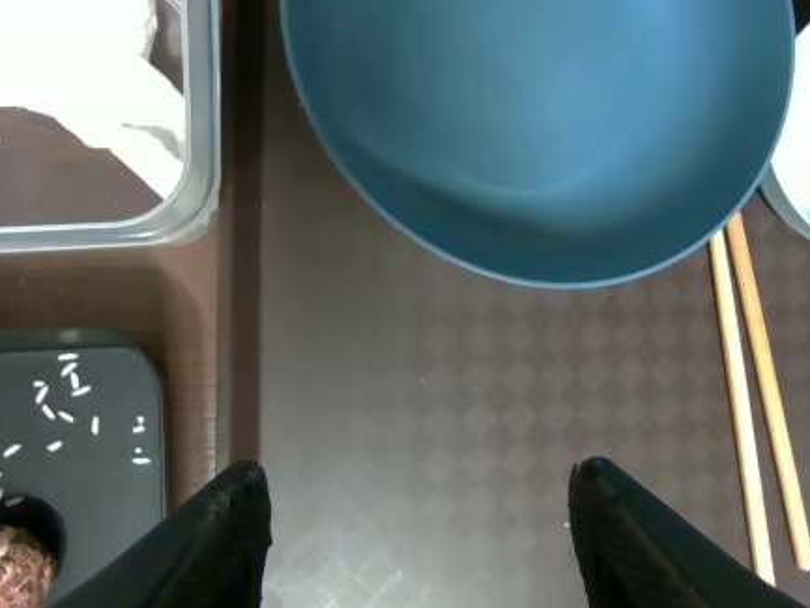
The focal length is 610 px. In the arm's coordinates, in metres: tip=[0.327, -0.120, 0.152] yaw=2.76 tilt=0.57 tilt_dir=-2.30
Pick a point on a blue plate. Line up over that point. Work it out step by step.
Blue plate: at (543, 77)
Spot straight below the gripper: (337, 385)
Offset right in the image ~ 0.089 m
Offset up in the image ~ 0.136 m
Image right, in the arm's axes = (cos(yaw), sin(yaw)) = (cos(2.76), sin(2.76)) = (-0.928, 0.372)
Image up, in the arm's axes = (-sin(yaw), cos(yaw)) = (-0.372, -0.928)
Move = offset right * image right + offset up * image up = 0.089 * (-0.928, 0.372) + 0.136 * (-0.372, -0.928) = (-0.133, -0.093) m
Goal = tip + move = (0.327, -0.120) + (-0.133, -0.093) = (0.194, -0.213) m
Length of the move = sqrt((-0.133)**2 + (-0.093)**2) = 0.162 m
Lined up before moving (within 0.02 m)? 0.162 >= 0.02, so no
